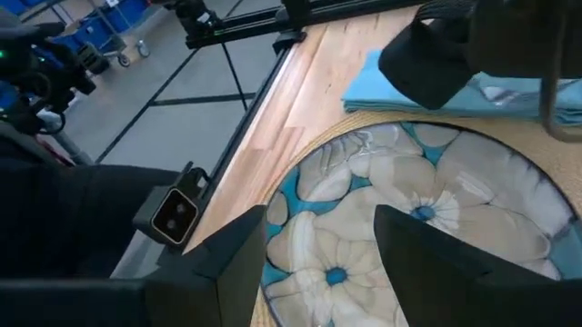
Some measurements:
How much space is there between your fingertips and the dish located at (394, 182)? [centimetres] A rough figure will do. 16 centimeters
Is the napkin located at (371, 88) still farther away than 52 centimeters along the line the tool tip is pointing? No
Where is the napkin located at (371, 88) vertically relative to where my hand is pointing, in the wrist camera image? [centimetres] A rough figure will do. 2 centimeters up
Which way is the napkin located at (371, 88), left or right of the gripper jaws? Right
